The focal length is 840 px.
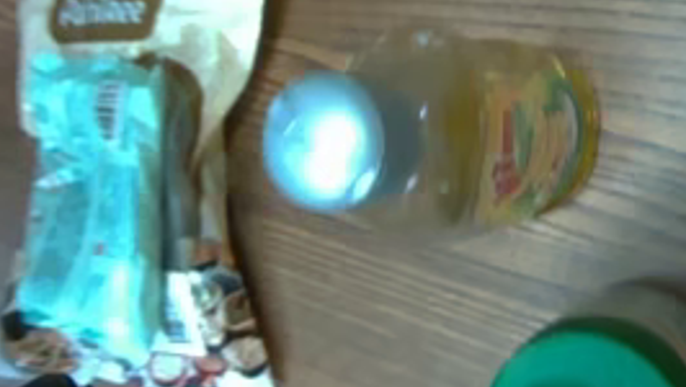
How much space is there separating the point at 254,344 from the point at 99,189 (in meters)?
0.09

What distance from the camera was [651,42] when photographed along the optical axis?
30.3 centimetres

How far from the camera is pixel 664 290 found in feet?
1.01

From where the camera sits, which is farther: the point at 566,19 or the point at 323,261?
the point at 323,261

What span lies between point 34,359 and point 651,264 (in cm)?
28.9

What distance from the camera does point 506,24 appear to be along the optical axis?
1.095 ft

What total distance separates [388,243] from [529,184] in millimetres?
118

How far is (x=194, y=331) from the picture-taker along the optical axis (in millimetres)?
386

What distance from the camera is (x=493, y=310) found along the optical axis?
0.34m

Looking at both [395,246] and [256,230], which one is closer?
[395,246]

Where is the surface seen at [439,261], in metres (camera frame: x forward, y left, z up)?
(0.358, -0.042, -0.029)

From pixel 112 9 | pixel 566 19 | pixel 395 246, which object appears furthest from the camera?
pixel 112 9

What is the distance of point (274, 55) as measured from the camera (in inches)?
15.58

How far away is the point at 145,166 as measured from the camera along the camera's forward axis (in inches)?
14.35

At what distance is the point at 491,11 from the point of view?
13.27 inches

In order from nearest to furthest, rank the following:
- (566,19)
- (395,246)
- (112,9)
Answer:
(566,19)
(395,246)
(112,9)

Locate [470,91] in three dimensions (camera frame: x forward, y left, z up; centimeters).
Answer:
(21.8, -3.4, 2.7)

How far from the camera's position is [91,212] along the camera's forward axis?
38.5 cm

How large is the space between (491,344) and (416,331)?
0.113 feet

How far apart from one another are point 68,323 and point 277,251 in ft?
0.30

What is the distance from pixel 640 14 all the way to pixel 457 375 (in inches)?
6.57

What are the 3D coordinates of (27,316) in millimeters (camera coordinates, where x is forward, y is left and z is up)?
(409, 136, -53)

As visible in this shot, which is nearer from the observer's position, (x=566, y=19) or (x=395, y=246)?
(x=566, y=19)
